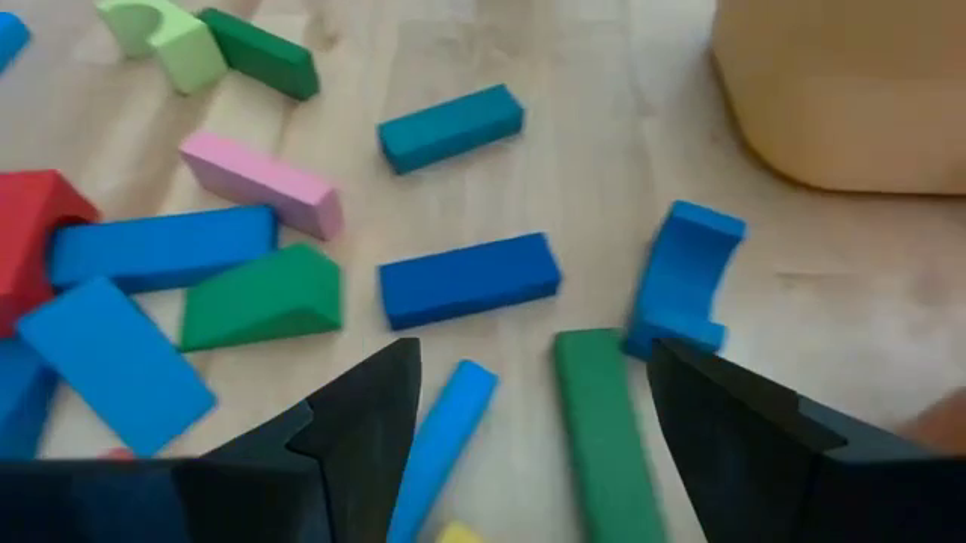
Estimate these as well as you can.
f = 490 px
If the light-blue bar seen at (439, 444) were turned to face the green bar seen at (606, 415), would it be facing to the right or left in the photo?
right

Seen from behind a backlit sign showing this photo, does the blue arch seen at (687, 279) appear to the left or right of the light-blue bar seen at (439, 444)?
left

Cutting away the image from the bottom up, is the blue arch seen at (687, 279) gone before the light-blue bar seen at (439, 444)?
no

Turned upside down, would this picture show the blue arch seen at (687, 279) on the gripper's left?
yes

